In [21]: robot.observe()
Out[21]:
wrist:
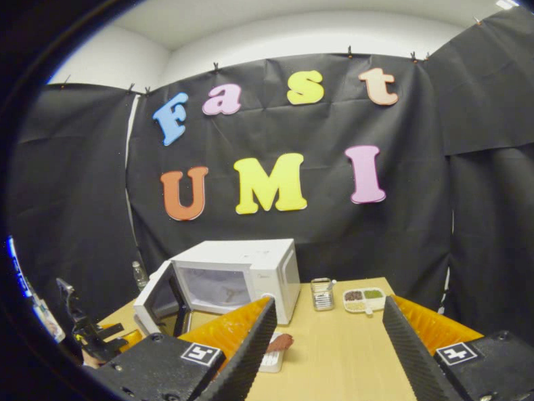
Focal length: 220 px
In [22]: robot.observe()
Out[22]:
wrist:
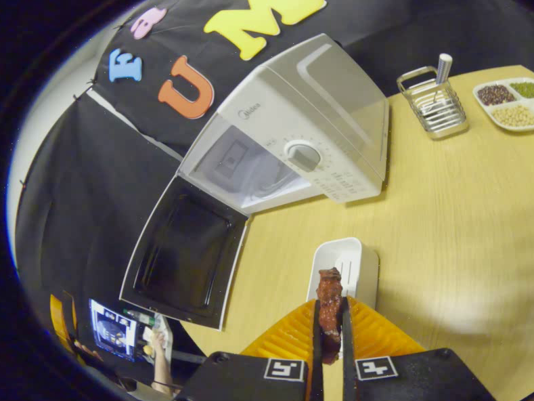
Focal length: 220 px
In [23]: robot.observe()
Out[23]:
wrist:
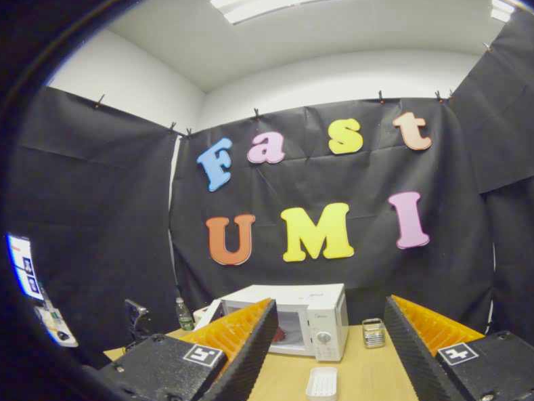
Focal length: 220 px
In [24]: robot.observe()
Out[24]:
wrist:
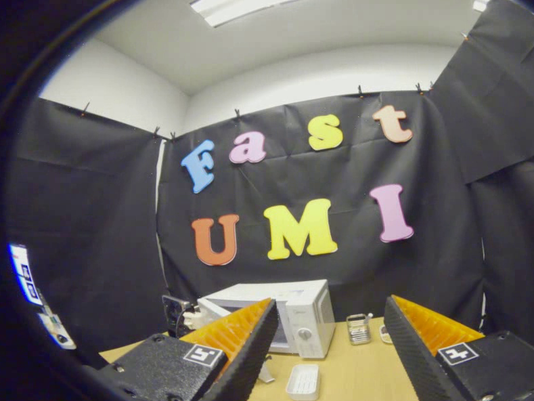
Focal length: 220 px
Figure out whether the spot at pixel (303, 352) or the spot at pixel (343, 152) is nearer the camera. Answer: The spot at pixel (303, 352)
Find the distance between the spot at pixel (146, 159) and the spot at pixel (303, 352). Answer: 1550 mm
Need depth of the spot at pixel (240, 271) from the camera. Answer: 1152 mm
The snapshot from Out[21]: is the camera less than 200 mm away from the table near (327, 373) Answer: No
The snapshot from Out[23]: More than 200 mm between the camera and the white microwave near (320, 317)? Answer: Yes
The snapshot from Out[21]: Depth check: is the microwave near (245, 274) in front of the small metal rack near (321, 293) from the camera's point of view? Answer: Yes
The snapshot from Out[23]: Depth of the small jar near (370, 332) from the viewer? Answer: 574 mm
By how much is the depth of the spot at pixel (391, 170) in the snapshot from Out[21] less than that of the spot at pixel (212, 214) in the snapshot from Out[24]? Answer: 361 mm
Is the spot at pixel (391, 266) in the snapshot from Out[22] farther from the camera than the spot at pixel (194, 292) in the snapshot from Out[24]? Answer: No
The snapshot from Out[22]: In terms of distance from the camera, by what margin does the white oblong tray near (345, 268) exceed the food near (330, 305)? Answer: 142 mm
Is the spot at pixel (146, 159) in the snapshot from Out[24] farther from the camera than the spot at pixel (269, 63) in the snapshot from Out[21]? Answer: Yes
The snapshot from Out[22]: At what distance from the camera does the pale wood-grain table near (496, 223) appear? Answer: 131 mm
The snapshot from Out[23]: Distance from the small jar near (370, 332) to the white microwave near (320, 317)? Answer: 262 mm
